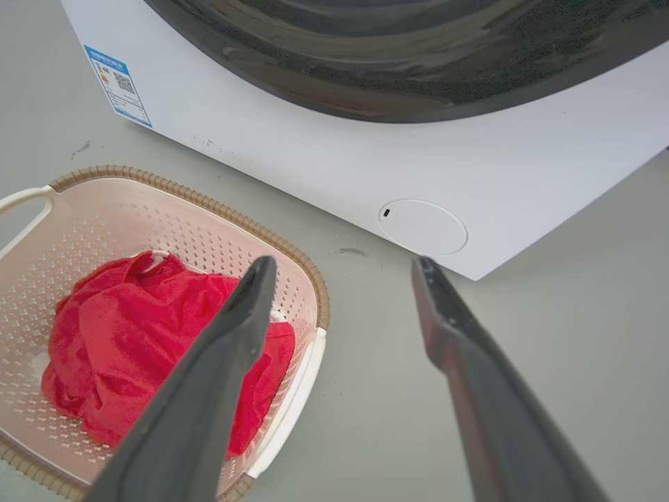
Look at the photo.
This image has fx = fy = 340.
> Tell which is farther away: the spot at 605,168 or the spot at 102,22.
The spot at 102,22
> How much further from the lens than the spot at 631,155 is the spot at 188,173?
11.1 in
> Any idea how far the spot at 631,155 is from the spot at 79,403?
21.3 in
> The spot at 492,132 is how far from the camera?
11.9 in
> Give me the depth of the spot at 79,403.
13.1 in
> Under 8 in from the camera, the spot at 108,362?
No
